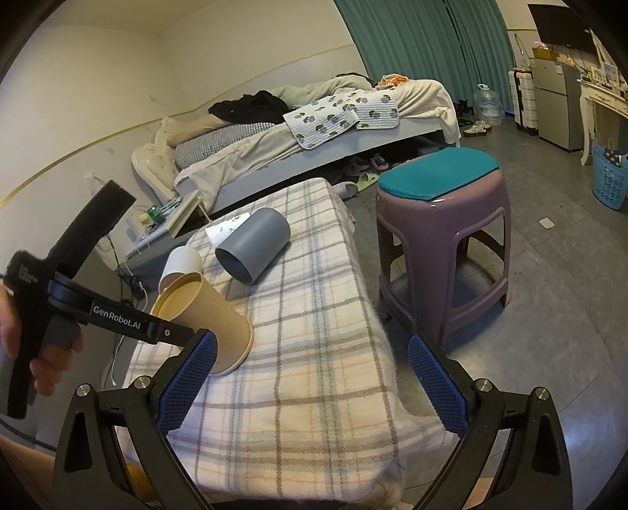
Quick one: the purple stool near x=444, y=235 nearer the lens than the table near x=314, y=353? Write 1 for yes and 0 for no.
0
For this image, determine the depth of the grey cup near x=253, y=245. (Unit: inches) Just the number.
12.4
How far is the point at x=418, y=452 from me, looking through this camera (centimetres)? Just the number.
13.1
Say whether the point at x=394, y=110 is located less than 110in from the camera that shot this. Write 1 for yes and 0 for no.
1
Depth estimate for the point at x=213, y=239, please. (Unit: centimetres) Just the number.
37.6
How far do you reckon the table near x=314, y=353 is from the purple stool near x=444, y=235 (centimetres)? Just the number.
35.8
